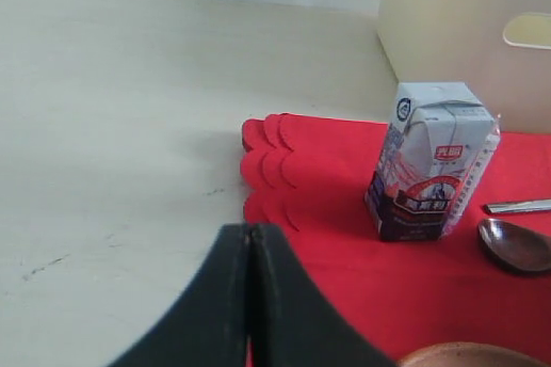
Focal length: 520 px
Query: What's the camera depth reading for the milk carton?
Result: 11.6 inches.
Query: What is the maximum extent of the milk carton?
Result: 4.2 inches.
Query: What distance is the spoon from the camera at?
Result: 13.7 inches.
